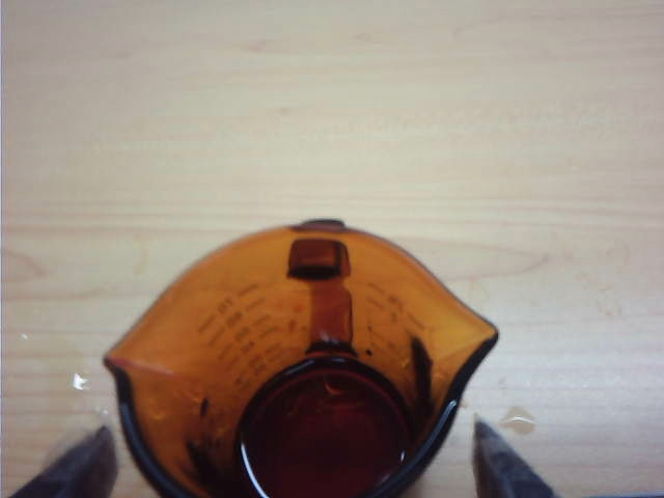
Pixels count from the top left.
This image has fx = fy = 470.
Query: Looking at this photo, what's the depth of the grenadine @ <323, 431>? Round it. Use a full sentence.
Result: Measured from the camera, the grenadine @ <323, 431> is 13cm away.
Query: What depth does the camera see the surface at <163, 54> at? Round it. Use a full sentence.
Result: The camera sees the surface at <163, 54> at a depth of 31cm.
Query: Am I right that the surface at <134, 283> is closer to the camera than the surface at <566, 477>, or not?
Result: No
Query: The surface at <285, 341> is how far from the camera? Round it. Use a full sentence.
Result: The camera is separated from the surface at <285, 341> by 12cm.
